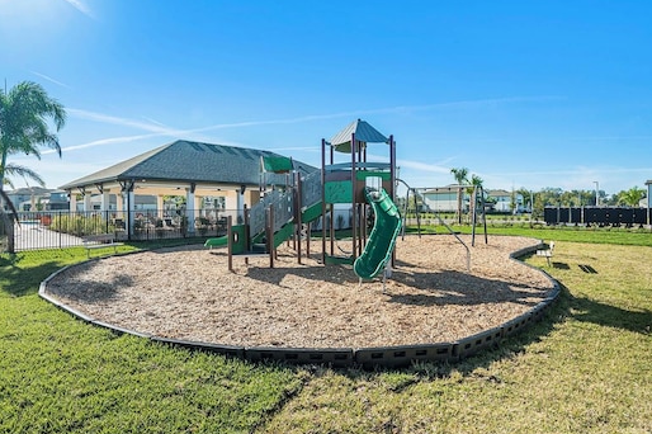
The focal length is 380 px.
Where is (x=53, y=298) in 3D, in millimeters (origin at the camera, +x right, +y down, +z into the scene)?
(-5105, 1536, 6881)

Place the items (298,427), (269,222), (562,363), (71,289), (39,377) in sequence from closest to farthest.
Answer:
(298,427), (39,377), (562,363), (71,289), (269,222)

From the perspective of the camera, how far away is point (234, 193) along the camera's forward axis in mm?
26410

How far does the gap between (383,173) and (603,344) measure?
6899 millimetres

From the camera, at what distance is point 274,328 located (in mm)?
5549

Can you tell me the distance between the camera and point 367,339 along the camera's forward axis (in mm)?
5117

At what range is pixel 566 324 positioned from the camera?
614 centimetres

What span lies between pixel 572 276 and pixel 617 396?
727 cm

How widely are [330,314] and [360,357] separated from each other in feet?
6.56

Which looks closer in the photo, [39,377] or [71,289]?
[39,377]

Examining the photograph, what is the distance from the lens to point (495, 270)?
10.6m

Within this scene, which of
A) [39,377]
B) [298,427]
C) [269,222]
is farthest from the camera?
[269,222]

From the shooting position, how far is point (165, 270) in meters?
10.3

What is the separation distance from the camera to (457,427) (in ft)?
10.8

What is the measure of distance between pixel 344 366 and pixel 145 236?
719 inches

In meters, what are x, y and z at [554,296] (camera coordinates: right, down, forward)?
(4.28, 1.49, 7.46)

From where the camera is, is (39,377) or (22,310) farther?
(22,310)

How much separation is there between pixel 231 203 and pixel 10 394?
25462 millimetres

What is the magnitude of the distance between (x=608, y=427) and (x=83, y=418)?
4412 millimetres

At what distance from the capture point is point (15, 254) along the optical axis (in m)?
13.7

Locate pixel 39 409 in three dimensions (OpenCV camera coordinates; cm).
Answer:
(-252, 169, 324)

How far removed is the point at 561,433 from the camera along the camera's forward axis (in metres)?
3.24

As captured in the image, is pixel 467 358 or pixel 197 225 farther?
pixel 197 225
